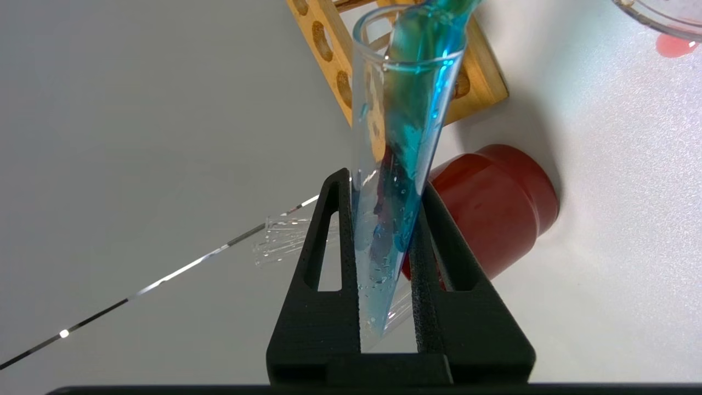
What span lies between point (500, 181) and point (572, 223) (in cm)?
5.7

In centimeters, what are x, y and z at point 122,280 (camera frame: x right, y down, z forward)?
(-22.5, 8.6, 35.2)

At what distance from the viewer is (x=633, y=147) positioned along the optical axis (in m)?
0.166

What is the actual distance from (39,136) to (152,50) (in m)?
0.134

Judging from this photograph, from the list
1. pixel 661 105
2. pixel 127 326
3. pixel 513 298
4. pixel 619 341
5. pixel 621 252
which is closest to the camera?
pixel 661 105

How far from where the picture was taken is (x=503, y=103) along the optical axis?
0.720ft

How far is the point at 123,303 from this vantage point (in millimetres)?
351

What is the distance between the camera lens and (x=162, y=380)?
1.181 ft

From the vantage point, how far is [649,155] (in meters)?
0.161

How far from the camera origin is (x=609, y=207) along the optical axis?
19.1cm

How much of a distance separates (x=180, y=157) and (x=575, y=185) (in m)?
0.349

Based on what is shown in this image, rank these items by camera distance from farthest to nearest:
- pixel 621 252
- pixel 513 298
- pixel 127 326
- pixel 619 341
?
1. pixel 127 326
2. pixel 513 298
3. pixel 619 341
4. pixel 621 252

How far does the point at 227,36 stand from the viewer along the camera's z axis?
384mm

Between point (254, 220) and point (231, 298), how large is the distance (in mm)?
87

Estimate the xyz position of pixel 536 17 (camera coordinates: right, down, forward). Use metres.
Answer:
(0.095, -0.089, 0.176)

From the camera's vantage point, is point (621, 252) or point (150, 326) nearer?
point (621, 252)

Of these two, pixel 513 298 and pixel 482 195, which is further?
pixel 513 298

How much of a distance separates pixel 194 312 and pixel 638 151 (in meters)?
0.388

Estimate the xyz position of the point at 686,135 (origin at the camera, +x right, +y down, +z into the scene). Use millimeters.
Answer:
(141, -25, 146)

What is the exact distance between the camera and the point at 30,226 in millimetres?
331

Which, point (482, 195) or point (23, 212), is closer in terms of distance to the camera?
point (482, 195)

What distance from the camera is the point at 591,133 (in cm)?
18.0

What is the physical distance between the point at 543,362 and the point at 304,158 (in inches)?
12.39
